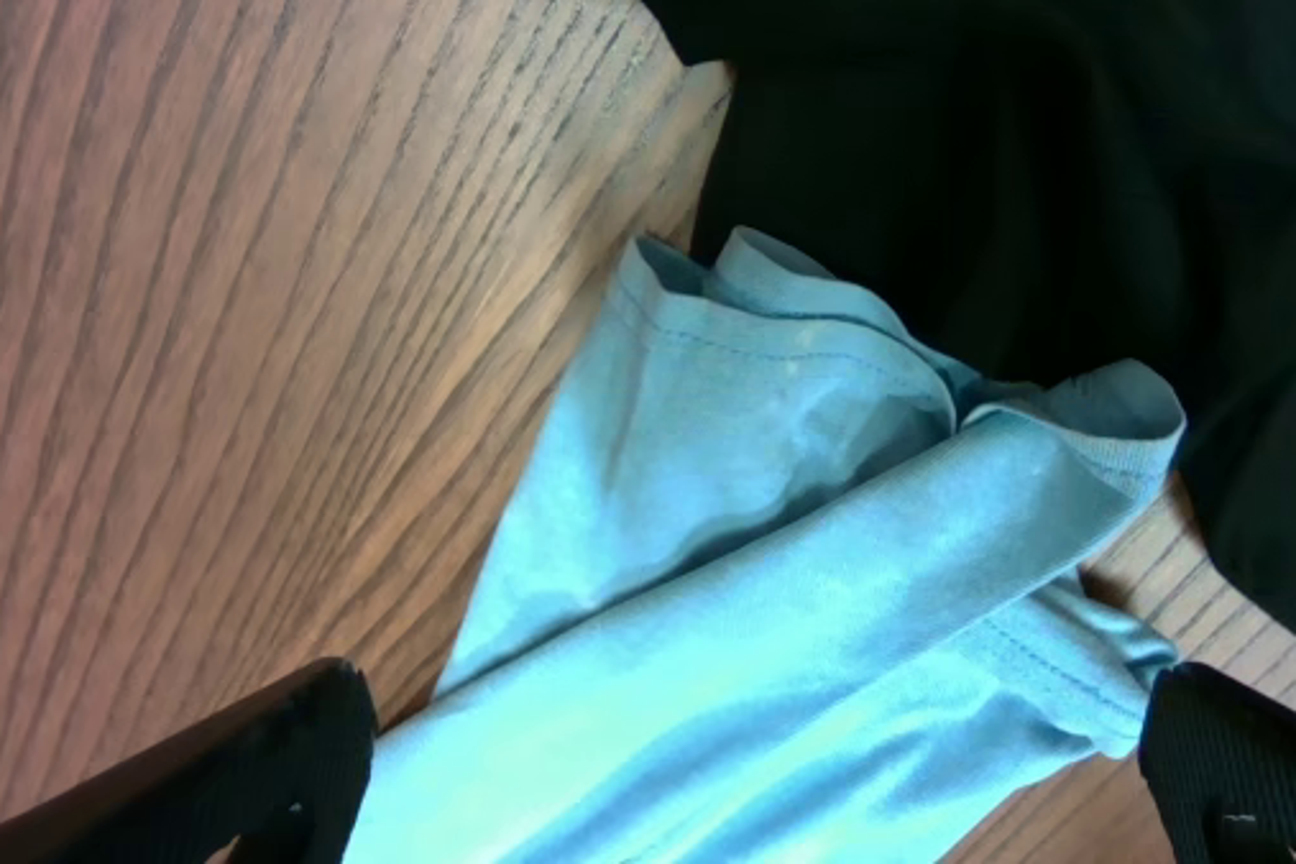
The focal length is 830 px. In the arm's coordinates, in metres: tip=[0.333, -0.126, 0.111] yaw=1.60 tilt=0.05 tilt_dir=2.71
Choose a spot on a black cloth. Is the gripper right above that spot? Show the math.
Black cloth: pixel (1200, 159)
Going straight down, the gripper lands at: (750, 391)
Gap right in the picture ≈ 0.086 m
Gap up in the picture ≈ 0.052 m
Picture right, in the arm's axes = (cos(yaw), sin(yaw)) = (cos(1.60), sin(1.60)) = (-0.029, 1.000)
Picture up, in the arm's axes = (-sin(yaw), cos(yaw)) = (-1.000, -0.029)
Move = gap right × picture right + gap up × picture up = 0.086 × (-0.029, 1.000) + 0.052 × (-1.000, -0.029) = (-0.054, 0.084) m
New position = tip + move = (0.333, -0.126) + (-0.054, 0.084) = (0.279, -0.042) m
Length of the move = √((-0.054)² + 0.084²) = 0.100 m
Lined up (within 0.02 m)? 0.100 ≥ 0.02, so no
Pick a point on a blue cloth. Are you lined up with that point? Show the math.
Blue cloth: pixel (791, 650)
Going straight down, the gripper lands at: (750, 391)
Gap right in the picture ≈ 0.010 m
Gap up in the picture ≈ -0.069 m
Picture right, in the arm's axes = (cos(yaw), sin(yaw)) = (cos(1.60), sin(1.60)) = (-0.029, 1.000)
Picture up, in the arm's axes = (-sin(yaw), cos(yaw)) = (-1.000, -0.029)
Move = gap right × picture right + gap up × picture up = 0.010 × (-0.029, 1.000) + (-0.069) × (-1.000, -0.029) = (0.069, 0.012) m
New position = tip + move = (0.333, -0.126) + (0.069, 0.012) = (0.402, -0.114) m
Length of the move = √(0.069² + 0.012²) = 0.070 m
Lined up (within 0.02 m)? 0.070 ≥ 0.02, so no
